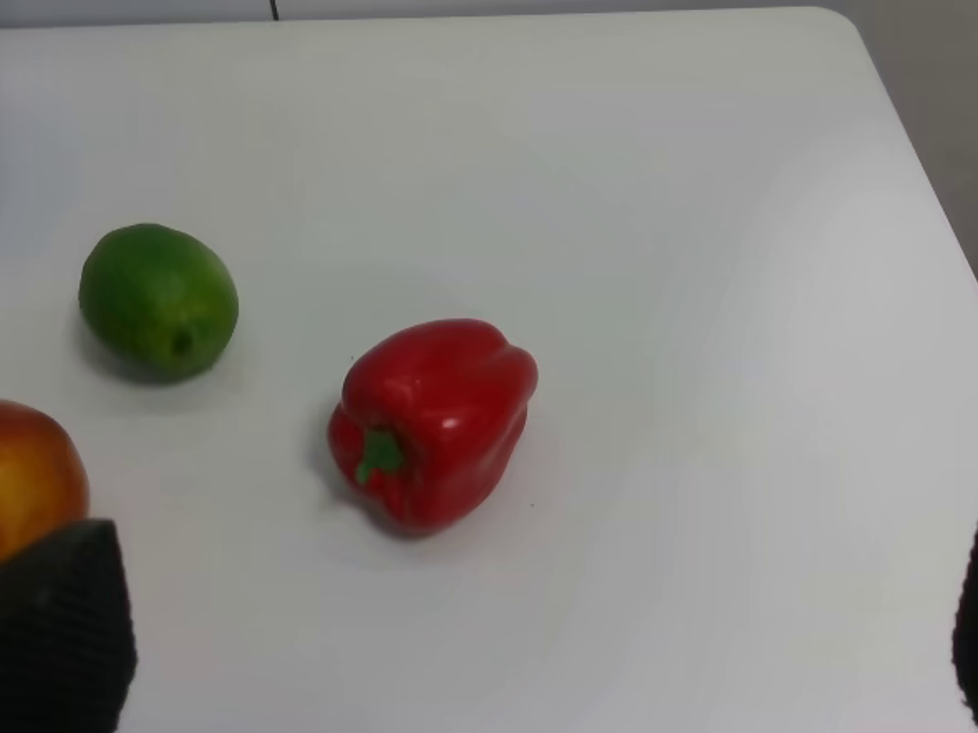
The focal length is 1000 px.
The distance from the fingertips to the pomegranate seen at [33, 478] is 12.0 inches.
